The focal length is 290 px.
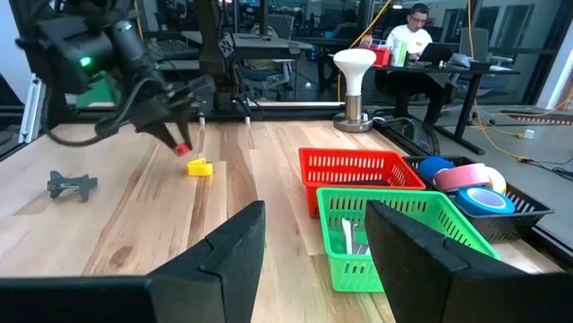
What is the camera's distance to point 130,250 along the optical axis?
0.315 m

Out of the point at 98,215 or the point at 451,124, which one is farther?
the point at 451,124

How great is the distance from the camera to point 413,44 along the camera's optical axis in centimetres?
225.5

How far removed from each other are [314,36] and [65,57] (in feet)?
10.202

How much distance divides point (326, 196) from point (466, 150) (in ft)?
10.553

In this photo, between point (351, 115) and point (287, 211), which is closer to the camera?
point (287, 211)

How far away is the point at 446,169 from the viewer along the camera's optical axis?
38.6 centimetres

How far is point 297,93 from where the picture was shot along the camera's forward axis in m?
3.431

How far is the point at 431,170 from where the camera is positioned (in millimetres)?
408

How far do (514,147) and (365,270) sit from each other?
3683 millimetres

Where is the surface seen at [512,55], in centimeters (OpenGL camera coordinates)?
(269.7, 129.7, -350.6)

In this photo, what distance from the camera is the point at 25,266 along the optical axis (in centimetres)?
28.8

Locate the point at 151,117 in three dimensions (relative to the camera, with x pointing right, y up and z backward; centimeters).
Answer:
(-19.6, 6.2, -40.9)

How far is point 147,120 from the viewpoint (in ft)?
1.350

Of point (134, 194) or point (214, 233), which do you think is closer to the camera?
point (214, 233)

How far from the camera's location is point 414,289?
2.89 inches

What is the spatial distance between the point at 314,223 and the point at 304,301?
0.118 m

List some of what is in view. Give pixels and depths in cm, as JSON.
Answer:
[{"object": "dark grey remover", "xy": [72, 183], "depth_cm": 39.3}, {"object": "yellow staple remover", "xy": [199, 168], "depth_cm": 46.8}]
